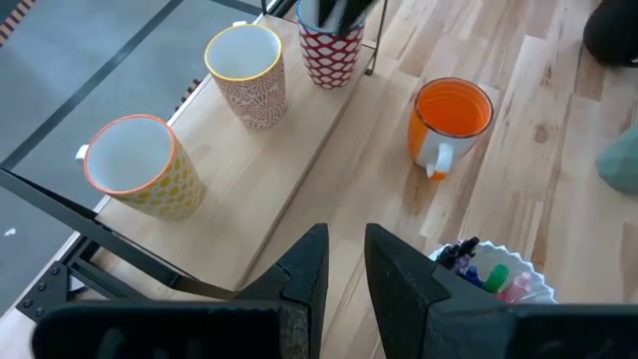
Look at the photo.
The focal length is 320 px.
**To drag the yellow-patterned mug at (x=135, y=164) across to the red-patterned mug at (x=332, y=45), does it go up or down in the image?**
Up.

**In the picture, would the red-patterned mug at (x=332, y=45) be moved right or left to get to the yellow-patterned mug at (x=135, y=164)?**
Left.

